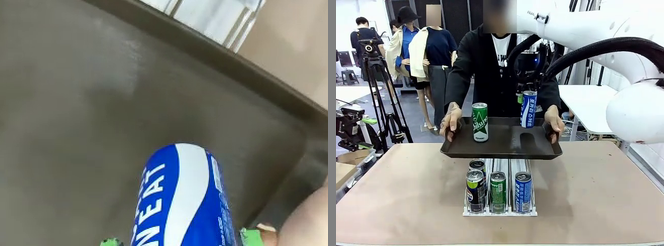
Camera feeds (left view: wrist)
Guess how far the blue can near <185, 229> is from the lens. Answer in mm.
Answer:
Around 136 mm.
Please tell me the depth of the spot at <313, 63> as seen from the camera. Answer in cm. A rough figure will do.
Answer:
I'd say 42 cm.
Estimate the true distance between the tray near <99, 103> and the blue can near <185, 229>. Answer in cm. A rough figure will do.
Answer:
Approximately 14 cm.
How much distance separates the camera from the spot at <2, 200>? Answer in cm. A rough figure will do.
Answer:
It's 29 cm away.
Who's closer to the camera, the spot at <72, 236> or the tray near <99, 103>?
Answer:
The tray near <99, 103>.
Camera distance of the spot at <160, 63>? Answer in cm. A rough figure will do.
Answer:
The spot at <160, 63> sits about 24 cm away.
